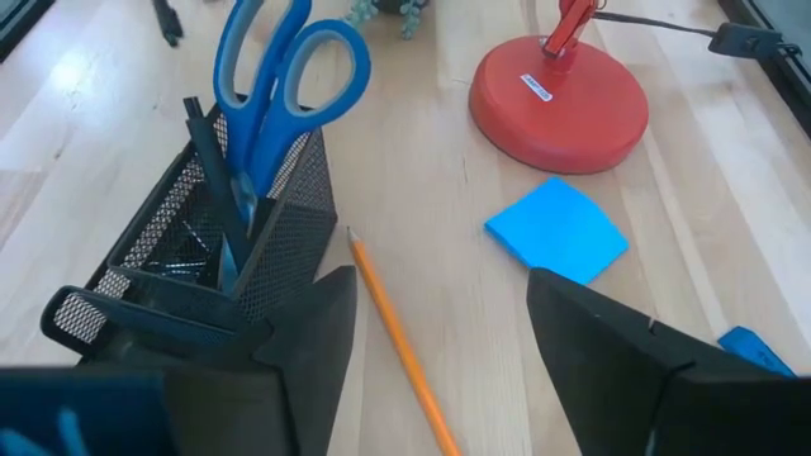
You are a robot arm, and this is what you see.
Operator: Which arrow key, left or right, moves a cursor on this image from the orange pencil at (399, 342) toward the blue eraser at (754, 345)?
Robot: right
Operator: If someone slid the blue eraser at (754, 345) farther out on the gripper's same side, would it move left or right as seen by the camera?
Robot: right
